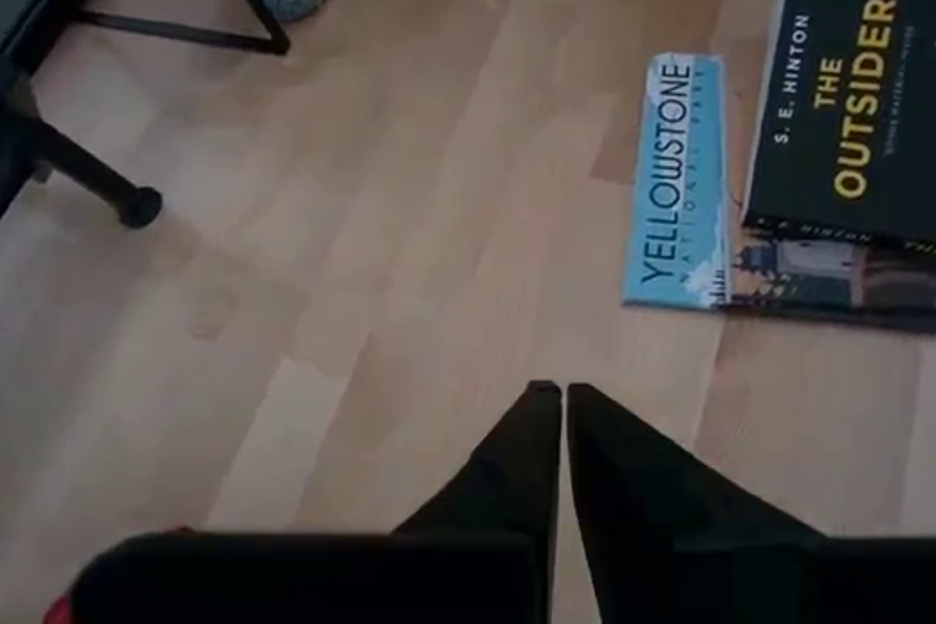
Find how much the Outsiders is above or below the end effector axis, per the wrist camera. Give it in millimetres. up by 53
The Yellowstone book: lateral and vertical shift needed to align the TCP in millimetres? right by 83 and up by 13
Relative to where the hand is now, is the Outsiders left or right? right
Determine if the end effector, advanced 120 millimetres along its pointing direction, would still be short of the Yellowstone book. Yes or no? Yes
